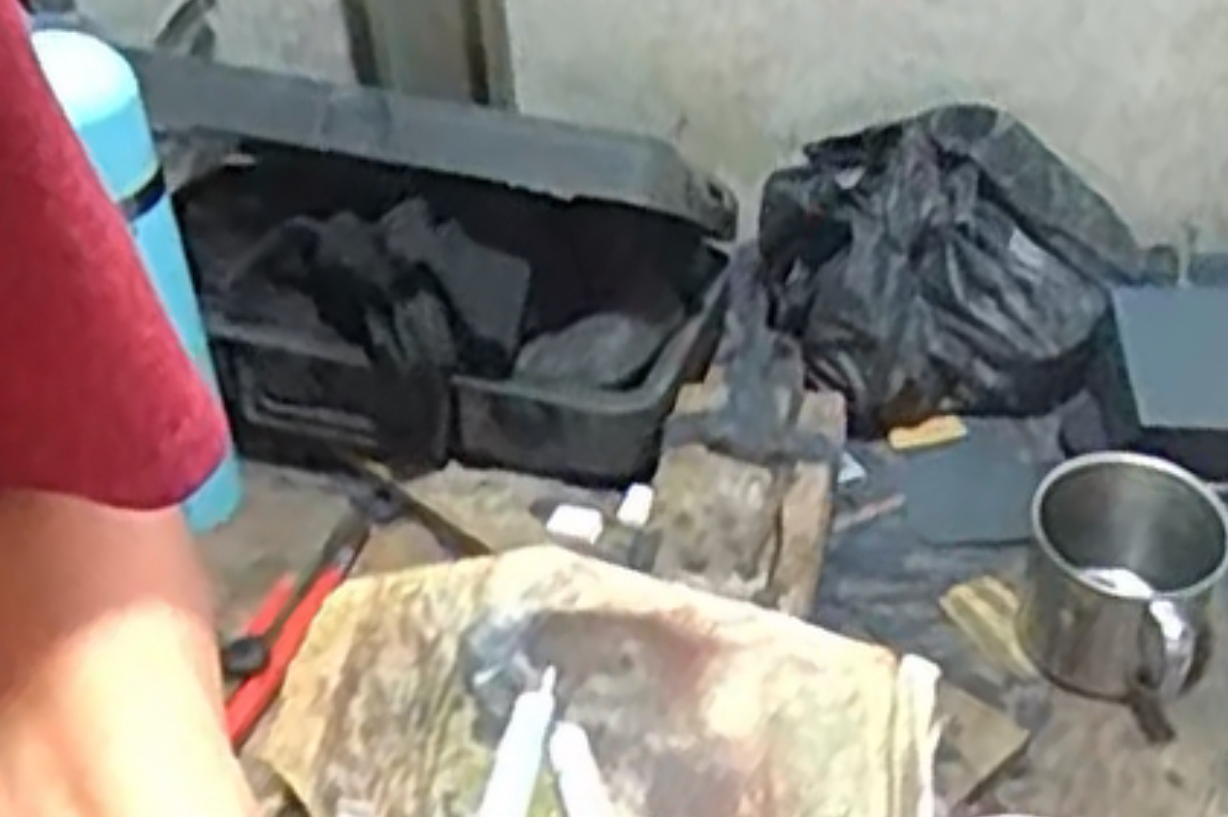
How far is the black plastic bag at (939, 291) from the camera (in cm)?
88.6
